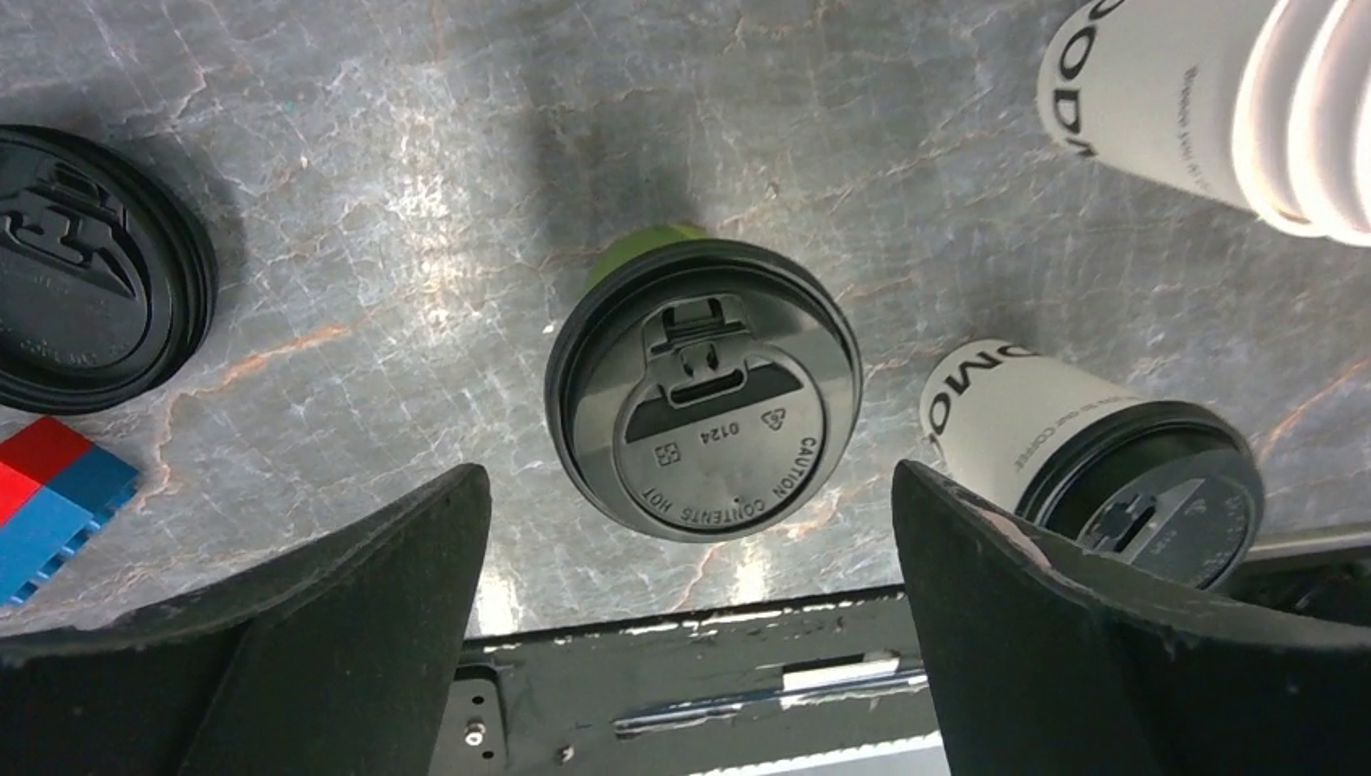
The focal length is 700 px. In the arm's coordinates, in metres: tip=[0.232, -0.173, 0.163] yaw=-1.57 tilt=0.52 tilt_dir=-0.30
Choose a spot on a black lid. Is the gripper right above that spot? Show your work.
Black lid: pixel (107, 254)
Spot straight below the gripper: (664, 409)
Error right in the image ≈ -0.172 m
Error up in the image ≈ 0.031 m
Image right, in the arm's axes = (cos(yaw), sin(yaw)) = (cos(-1.57), sin(-1.57)) = (0.001, -1.000)
Image up, in the arm's axes = (-sin(yaw), cos(yaw)) = (1.000, 0.001)
Move = error right × image right + error up × image up = -0.172 × (0.001, -1.000) + 0.031 × (1.000, 0.001) = (0.031, 0.172) m
New position = tip + move = (0.232, -0.173) + (0.031, 0.172) = (0.263, -0.001) m
Length of the move = √(0.031² + 0.172²) = 0.175 m
Lined up (within 0.02 m)? 0.175 ≥ 0.02, so no
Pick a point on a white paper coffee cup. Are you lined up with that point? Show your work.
White paper coffee cup: pixel (1145, 63)
Spot straight below the gripper: (664, 409)
Error right in the image ≈ 0.163 m
Error up in the image ≈ 0.086 m
Image right, in the arm's axes = (cos(yaw), sin(yaw)) = (cos(-1.57), sin(-1.57)) = (0.001, -1.000)
Image up, in the arm's axes = (-sin(yaw), cos(yaw)) = (1.000, 0.001)
Move = error right × image right + error up × image up = 0.163 × (0.001, -1.000) + 0.086 × (1.000, 0.001) = (0.086, -0.163) m
New position = tip + move = (0.232, -0.173) + (0.086, -0.163) = (0.318, -0.336) m
Length of the move = √(0.086² + (-0.163)²) = 0.184 m
Lined up (within 0.02 m)? 0.184 ≥ 0.02, so no
